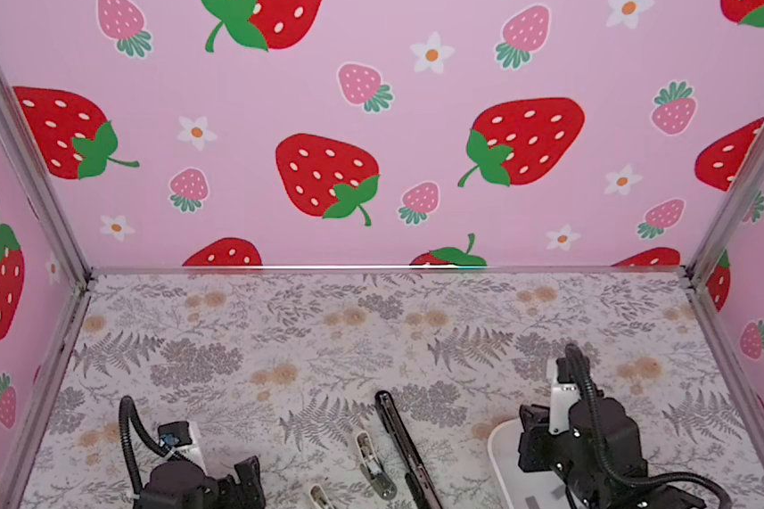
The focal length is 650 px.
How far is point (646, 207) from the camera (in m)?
1.171
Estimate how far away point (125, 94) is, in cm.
98.5
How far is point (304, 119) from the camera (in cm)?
103.7
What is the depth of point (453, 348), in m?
1.124
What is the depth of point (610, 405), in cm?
68.2
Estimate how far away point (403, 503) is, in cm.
94.2
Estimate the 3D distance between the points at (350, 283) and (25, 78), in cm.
61.6
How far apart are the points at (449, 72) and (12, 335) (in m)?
0.795
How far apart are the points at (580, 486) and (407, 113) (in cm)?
63.0
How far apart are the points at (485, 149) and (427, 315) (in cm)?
30.1
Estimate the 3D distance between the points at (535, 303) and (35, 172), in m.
0.888
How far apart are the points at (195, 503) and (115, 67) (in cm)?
65.1
